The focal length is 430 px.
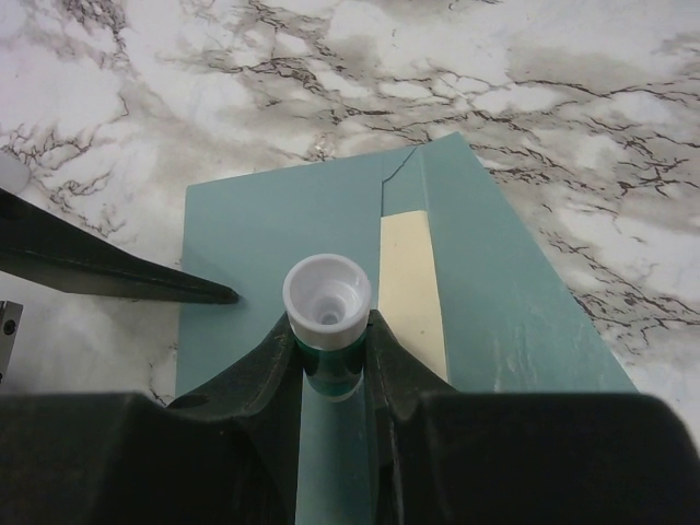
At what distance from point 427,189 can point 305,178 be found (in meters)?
0.054

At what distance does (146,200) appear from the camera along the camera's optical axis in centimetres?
20.7

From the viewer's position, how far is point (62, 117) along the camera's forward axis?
236 millimetres

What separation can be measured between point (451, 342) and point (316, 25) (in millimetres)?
170

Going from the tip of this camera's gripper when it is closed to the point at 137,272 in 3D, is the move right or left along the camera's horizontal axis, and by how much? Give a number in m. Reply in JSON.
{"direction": "left", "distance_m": 0.069}

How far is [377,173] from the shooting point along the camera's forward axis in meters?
0.185

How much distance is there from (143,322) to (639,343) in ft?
0.638

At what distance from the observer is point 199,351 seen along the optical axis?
178mm

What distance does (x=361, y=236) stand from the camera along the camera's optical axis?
178 mm

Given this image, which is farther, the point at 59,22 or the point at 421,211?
the point at 59,22

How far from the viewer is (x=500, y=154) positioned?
0.575ft

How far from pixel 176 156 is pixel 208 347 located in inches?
3.83

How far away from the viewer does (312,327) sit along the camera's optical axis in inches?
3.88

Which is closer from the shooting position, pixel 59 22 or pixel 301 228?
pixel 301 228

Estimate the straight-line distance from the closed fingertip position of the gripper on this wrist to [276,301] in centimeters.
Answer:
3.8

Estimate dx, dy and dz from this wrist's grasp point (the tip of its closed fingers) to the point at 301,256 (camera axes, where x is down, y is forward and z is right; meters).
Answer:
(-0.023, 0.032, -0.016)

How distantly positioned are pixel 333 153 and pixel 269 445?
5.46 inches

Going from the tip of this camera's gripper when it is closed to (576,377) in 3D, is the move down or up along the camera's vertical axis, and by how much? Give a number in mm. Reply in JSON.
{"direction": "down", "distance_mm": 19}

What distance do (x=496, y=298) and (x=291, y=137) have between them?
116 mm

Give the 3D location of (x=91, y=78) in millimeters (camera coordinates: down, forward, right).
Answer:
(-106, 241, -148)

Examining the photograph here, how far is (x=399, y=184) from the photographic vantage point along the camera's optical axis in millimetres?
181

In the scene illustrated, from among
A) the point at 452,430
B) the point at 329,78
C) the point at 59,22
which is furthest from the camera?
the point at 59,22

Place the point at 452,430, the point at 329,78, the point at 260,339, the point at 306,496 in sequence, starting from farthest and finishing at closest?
the point at 329,78
the point at 260,339
the point at 306,496
the point at 452,430

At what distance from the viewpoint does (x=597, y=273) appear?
0.154 meters

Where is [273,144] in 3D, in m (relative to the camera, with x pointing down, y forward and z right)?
(-0.056, 0.200, -0.037)

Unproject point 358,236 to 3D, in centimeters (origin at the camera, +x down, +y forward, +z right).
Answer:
(-1.2, 17.8, 0.2)

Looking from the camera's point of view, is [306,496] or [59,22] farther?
[59,22]
